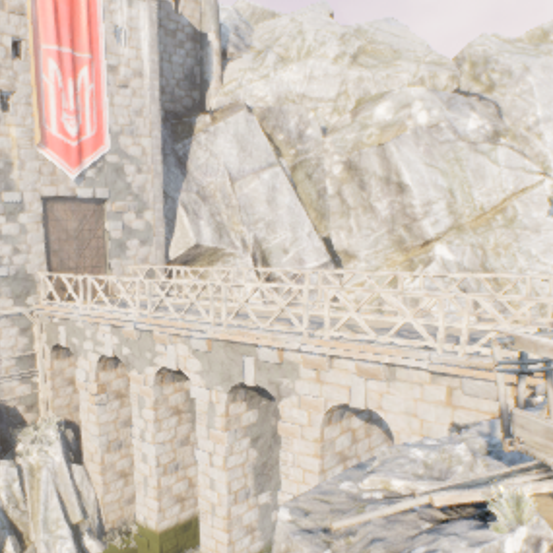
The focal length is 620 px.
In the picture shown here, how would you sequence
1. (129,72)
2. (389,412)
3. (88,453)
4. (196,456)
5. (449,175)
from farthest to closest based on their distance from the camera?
(449,175) → (129,72) → (88,453) → (196,456) → (389,412)

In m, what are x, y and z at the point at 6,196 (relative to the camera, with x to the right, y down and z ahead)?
(-9.60, -2.85, 21.14)

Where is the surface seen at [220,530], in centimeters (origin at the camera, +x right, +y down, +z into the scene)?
(-160, 725, 1702)

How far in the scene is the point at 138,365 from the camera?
18741mm

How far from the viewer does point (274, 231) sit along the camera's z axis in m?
30.6

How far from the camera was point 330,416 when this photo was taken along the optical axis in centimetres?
1496

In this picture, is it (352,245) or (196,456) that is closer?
(196,456)

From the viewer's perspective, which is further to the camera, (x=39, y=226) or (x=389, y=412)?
(x=39, y=226)

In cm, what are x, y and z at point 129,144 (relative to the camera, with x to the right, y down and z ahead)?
(-615, -535, 2557)

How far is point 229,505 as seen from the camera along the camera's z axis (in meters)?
16.9

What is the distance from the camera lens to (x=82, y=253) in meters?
24.1

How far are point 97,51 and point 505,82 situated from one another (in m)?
20.1

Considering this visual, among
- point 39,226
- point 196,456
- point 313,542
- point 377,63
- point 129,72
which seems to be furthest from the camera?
point 377,63

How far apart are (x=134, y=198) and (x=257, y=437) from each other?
12.6 m

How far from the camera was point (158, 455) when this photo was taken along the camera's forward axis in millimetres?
18572

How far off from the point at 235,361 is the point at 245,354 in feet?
1.38

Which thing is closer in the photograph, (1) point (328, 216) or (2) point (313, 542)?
(2) point (313, 542)

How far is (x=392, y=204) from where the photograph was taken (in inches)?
1236

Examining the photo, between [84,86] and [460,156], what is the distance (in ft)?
57.5

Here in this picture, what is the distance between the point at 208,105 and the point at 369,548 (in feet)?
100.0

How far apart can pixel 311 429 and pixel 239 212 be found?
667 inches

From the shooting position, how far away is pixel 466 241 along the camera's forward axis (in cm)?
3039

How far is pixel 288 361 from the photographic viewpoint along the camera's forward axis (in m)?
15.2
